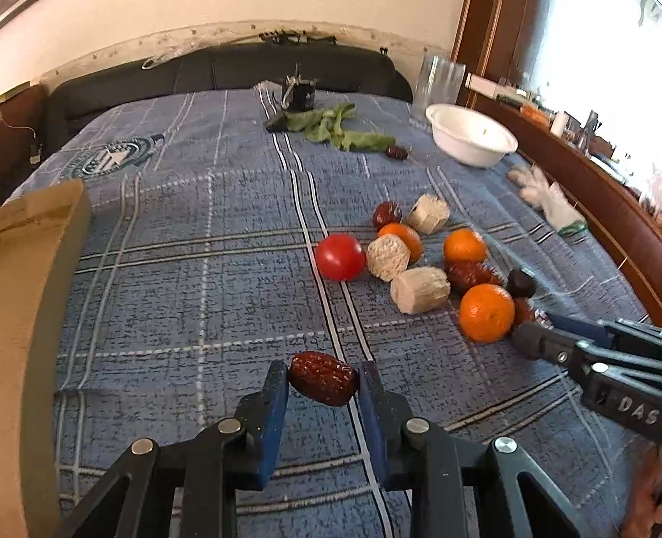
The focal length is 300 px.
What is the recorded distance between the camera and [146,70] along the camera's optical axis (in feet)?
2.90

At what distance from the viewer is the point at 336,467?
0.11 meters

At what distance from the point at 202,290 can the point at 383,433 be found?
135 millimetres

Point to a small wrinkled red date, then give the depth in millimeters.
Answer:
(323, 385), 110 millimeters

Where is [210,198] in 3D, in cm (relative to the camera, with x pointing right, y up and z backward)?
(-9.9, 6.0, -22.5)

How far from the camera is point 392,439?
6.9 cm

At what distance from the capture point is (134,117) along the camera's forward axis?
0.40m

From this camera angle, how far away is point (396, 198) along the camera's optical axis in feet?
0.86

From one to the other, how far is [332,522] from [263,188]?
0.765 ft

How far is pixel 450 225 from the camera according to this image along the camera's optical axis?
0.25 metres

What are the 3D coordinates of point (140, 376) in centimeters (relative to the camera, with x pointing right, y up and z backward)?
(-9.6, -5.2, -11.8)

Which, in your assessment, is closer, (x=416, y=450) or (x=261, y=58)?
(x=416, y=450)

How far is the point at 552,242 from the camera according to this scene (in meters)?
0.26

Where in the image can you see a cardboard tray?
(0, 315)

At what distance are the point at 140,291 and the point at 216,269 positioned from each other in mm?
52

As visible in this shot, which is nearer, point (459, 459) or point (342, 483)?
point (459, 459)

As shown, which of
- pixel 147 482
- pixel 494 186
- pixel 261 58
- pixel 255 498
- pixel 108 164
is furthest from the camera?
pixel 261 58

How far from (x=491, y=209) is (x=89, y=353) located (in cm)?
36.4

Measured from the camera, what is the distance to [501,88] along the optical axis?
0.76 metres
